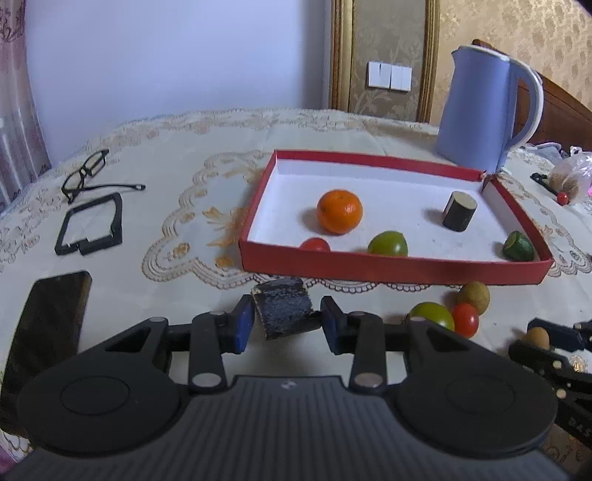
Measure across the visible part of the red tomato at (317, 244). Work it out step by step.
Real span ≈ 2.1 cm
Endpoints: (302, 243), (328, 245)
Apparent span = √((328 − 302)² + (245 − 243)²) = 26 px
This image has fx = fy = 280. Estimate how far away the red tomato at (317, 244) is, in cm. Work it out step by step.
Distance = focal length × real span / apparent span = 280 × 2.1 / 26 = 22.6 cm
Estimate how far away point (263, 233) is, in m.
0.267
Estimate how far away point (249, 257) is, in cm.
21.5
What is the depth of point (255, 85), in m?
0.871
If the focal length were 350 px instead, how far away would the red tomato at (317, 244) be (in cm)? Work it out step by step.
Distance = focal length × real span / apparent span = 350 × 2.1 / 26 = 28.3 cm
